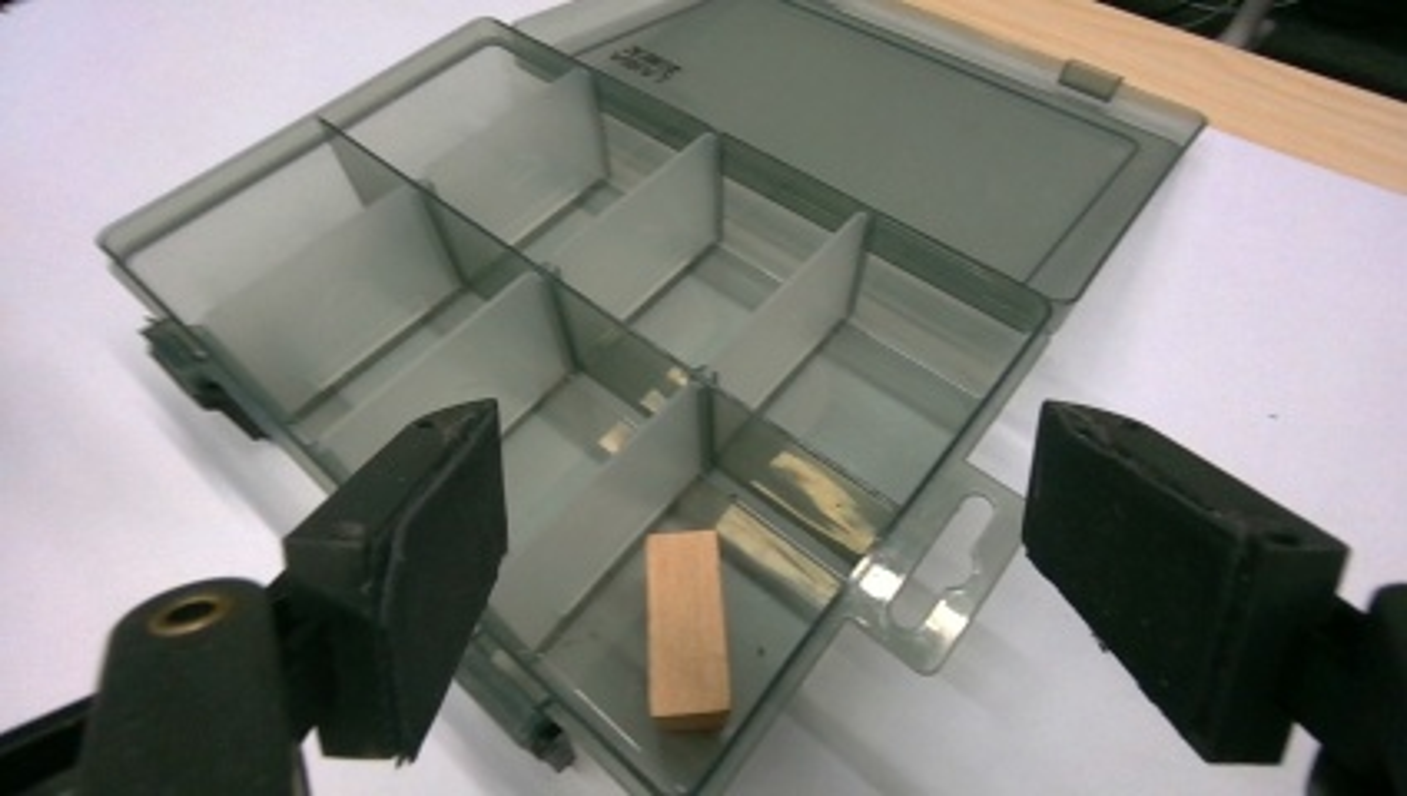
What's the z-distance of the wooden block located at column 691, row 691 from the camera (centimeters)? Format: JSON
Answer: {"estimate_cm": 13}
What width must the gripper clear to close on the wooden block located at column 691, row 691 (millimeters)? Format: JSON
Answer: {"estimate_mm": 15}
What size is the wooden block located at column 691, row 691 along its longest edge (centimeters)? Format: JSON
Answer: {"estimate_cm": 4}
